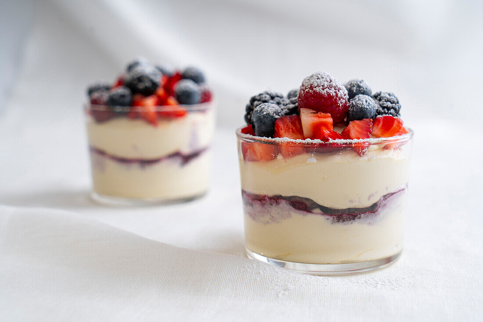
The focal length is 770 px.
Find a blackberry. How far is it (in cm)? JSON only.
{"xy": [263, 99], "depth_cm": 39.9}
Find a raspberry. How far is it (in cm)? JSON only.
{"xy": [323, 95], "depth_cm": 36.7}
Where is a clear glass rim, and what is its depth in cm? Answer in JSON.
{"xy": [323, 142], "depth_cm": 36.2}
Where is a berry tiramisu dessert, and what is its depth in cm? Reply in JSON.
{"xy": [325, 176], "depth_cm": 36.8}
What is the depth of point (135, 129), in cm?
51.8
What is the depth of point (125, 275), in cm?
38.4
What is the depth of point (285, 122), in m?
0.38
